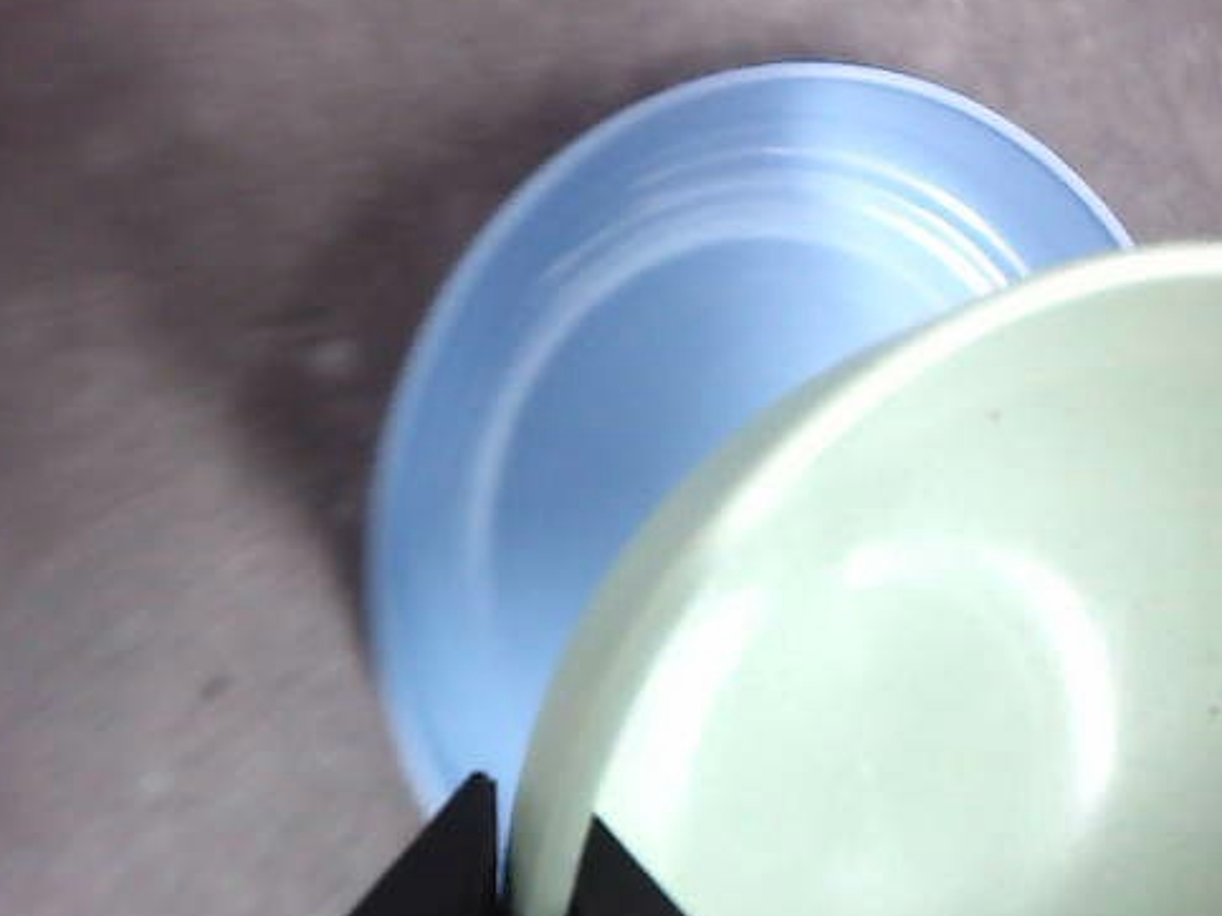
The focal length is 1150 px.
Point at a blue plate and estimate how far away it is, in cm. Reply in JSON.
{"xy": [702, 352], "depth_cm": 25.4}
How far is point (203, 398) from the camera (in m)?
0.231
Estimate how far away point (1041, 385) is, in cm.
13.9
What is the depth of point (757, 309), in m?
0.258
